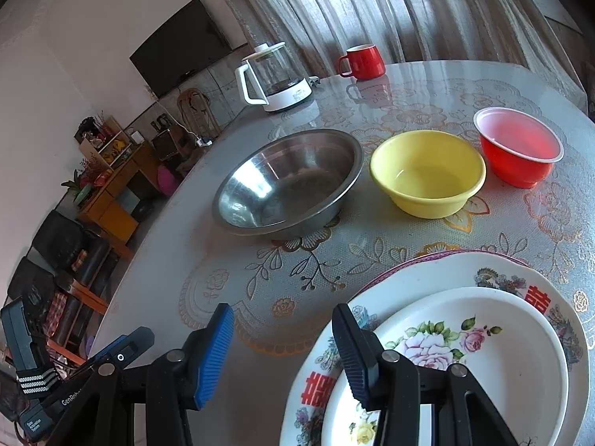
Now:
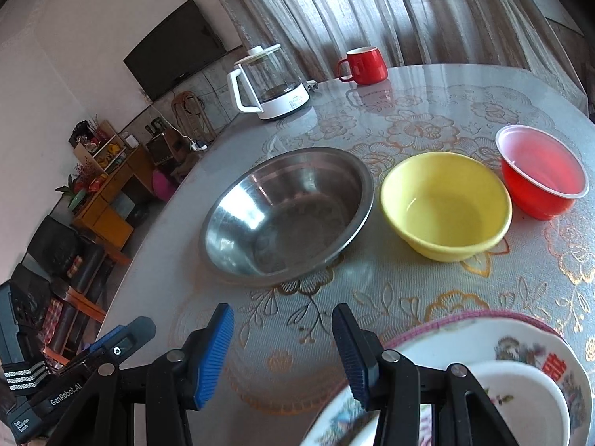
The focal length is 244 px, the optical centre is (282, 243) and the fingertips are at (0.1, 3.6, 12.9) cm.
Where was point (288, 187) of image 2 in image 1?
[292, 164]
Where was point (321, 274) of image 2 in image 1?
[320, 233]
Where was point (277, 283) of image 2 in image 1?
[282, 238]
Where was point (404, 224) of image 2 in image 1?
[392, 185]
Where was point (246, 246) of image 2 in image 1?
[254, 212]
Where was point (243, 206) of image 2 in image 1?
[253, 179]
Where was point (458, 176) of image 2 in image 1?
[439, 150]
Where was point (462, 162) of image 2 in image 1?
[443, 137]
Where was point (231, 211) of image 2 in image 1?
[243, 182]
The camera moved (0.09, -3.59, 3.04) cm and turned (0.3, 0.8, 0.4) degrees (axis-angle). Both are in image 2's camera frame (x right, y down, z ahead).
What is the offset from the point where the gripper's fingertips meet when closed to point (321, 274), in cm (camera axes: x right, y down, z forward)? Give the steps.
Match in image 1: (320, 233)
Lens distortion: small
Corrected for the turn = (320, 233) rotated by (-0.3, -0.8, -0.4) degrees = (316, 234)
Parallax in y = 234 - 274 = -40 px
Pixels from centre = 234 - 243 = -9 px
Depth = (focal length · move down - pixels from centre · move ahead) / parallax = (244 · (-3.59) - (-9) · 3.04) / (-40) = (-875.96 - (-27.36)) / (-40) = -848.6 / (-40) = 21.2 cm
Right of the camera = (x - centre x) · depth / focal length = (321 - 282) · 21.2 / 244 = 3.4 cm
Down from the camera = (y - centre y) · depth / focal length = (274 - 243) · 21.2 / 244 = 2.7 cm
From the fingertips = (right, down, depth) - fingertips = (3.4, 2.7, 21.2) - (0.1, 3.6, 12.9) = (3.3, -0.9, 8.3) cm
Between the fingers? no
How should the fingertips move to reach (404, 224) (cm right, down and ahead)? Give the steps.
Match in image 1: (392, 185)
Lens distortion: too large to triangulate
Estimated depth ≈ 19.3 cm
Right of the camera ≈ 10.7 cm
Down from the camera ≈ -1.7 cm
From the fingertips = (right, down, depth) - fingertips = (10.7, -1.7, 19.3) - (0.1, 3.6, 12.9) = (10.6, -5.3, 6.4) cm
Between the fingers? no
